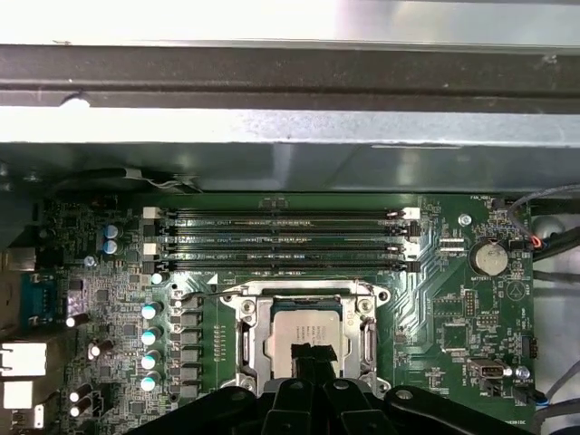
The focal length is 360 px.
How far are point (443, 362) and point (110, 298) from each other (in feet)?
0.677

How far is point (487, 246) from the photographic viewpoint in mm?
216

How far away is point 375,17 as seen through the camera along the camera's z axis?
0.251m

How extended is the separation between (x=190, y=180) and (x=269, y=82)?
0.439 feet

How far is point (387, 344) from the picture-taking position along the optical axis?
218 mm

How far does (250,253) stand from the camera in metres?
0.216

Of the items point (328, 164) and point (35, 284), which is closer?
point (328, 164)

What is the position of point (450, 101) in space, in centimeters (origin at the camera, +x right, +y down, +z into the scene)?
(3.2, -2.4, 7.1)

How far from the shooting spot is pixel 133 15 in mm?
246

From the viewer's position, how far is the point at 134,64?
68mm

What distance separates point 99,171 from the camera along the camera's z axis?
161mm

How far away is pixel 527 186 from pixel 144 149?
19.0cm

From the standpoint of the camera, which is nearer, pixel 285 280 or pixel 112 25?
pixel 285 280

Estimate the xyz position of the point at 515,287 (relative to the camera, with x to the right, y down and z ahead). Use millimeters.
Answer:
(141, 41, 222)

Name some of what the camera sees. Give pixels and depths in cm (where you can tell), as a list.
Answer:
- cpu cover (246, 331): 21.1 cm
- thin lever wire (216, 294)
- coin battery (489, 258): 21.6 cm

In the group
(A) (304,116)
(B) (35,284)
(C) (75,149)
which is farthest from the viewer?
(B) (35,284)

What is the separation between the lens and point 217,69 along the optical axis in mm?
69

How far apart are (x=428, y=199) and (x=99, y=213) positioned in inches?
7.93
